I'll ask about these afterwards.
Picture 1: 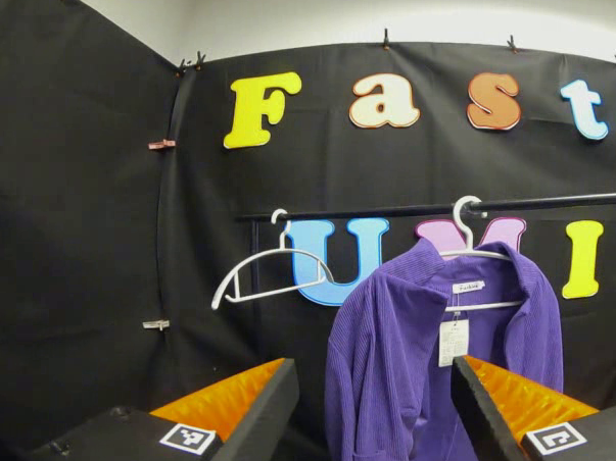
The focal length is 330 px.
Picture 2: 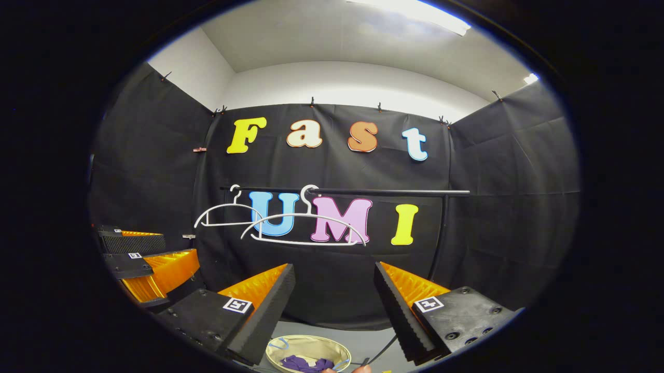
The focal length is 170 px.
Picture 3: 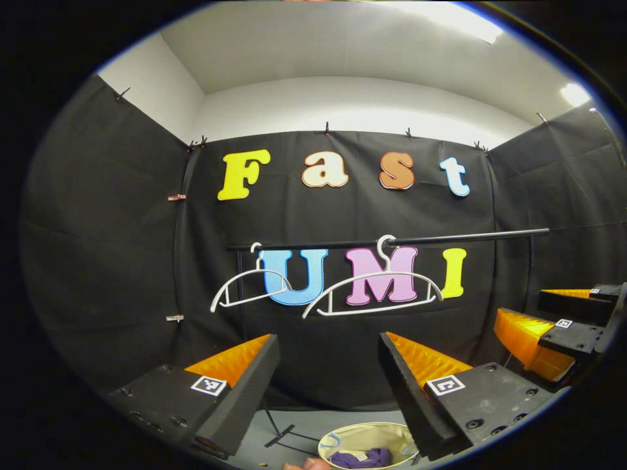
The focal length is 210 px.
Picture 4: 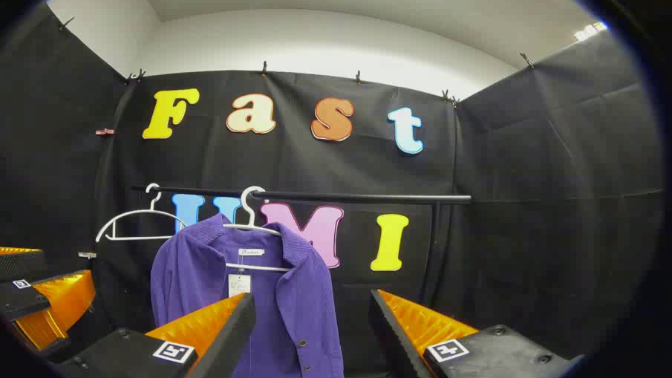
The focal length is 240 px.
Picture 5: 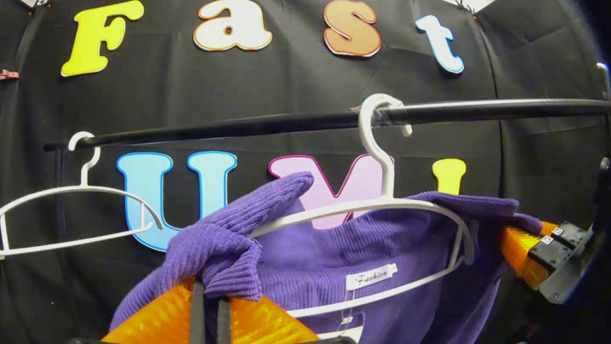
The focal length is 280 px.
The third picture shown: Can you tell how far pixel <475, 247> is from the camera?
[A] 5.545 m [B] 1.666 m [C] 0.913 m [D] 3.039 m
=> C
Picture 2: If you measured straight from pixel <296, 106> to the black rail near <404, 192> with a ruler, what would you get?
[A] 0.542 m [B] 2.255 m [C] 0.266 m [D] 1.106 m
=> D
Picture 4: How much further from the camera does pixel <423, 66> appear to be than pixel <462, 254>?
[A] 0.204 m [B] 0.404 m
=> B
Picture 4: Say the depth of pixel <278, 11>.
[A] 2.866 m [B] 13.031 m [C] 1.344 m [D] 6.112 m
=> C
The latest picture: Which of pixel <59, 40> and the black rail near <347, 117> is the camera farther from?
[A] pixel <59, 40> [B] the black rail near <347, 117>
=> A
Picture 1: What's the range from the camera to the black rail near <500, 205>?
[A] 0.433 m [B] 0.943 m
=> A
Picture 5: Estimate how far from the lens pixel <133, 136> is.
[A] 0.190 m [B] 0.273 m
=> B
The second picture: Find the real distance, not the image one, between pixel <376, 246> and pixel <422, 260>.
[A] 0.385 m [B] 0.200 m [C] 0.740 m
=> A
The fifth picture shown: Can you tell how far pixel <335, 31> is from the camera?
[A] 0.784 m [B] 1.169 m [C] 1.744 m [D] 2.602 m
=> A
